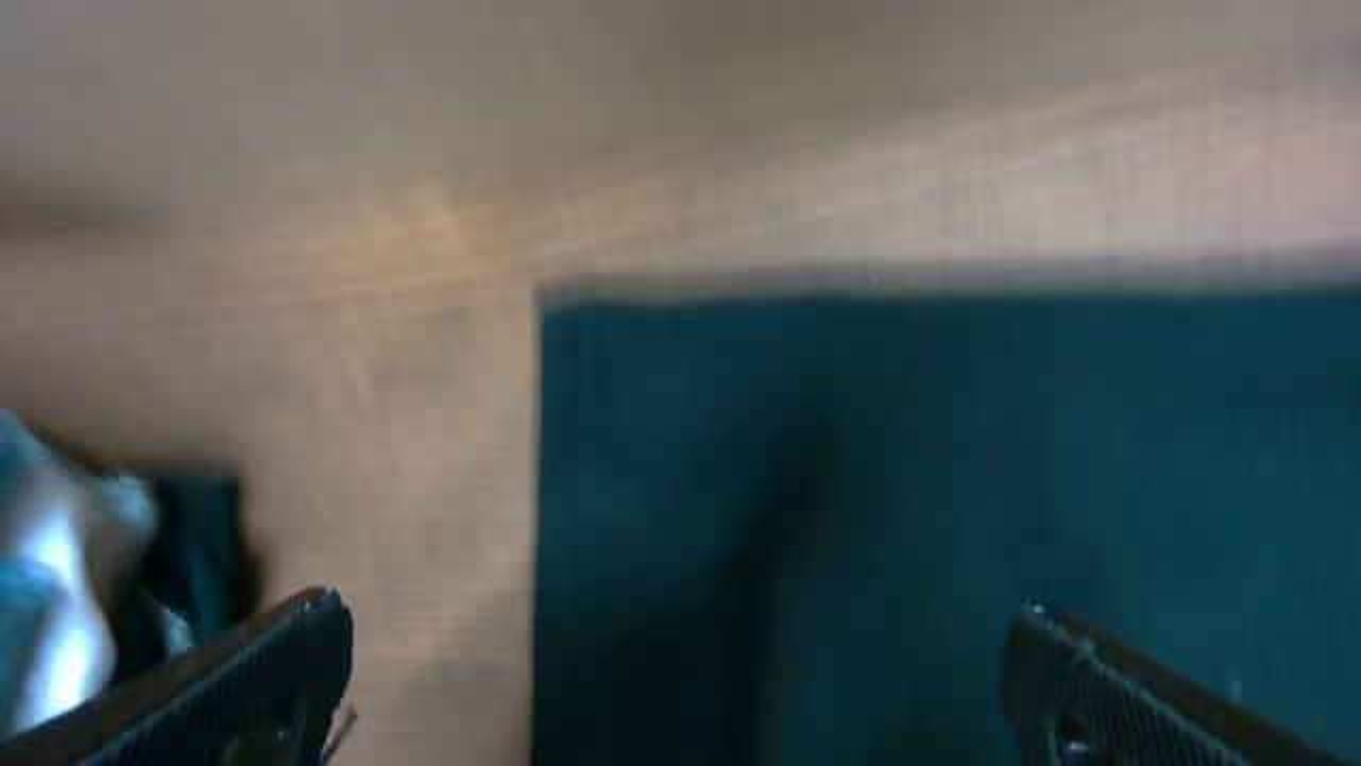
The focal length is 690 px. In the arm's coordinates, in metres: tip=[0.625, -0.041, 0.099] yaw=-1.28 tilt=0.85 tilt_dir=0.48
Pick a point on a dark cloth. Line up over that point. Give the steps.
Dark cloth: at (847, 471)
Going straight down, the gripper lands at: (755, 643)
Offset right in the image ~ 0.027 m
Offset up in the image ~ 0.045 m
Image right, in the arm's axes = (cos(yaw), sin(yaw)) = (cos(-1.28), sin(-1.28)) = (0.287, -0.958)
Image up, in the arm's axes = (-sin(yaw), cos(yaw)) = (0.958, 0.287)
Move = offset right * image right + offset up * image up = 0.027 * (0.287, -0.958) + 0.045 * (0.958, 0.287) = (0.051, -0.013) m
Goal = tip + move = (0.625, -0.041) + (0.051, -0.013) = (0.676, -0.054) m
Length of the move = sqrt(0.051**2 + (-0.013)**2) = 0.053 m
Already lined up (within 0.02 m)? 0.053 >= 0.02, so no
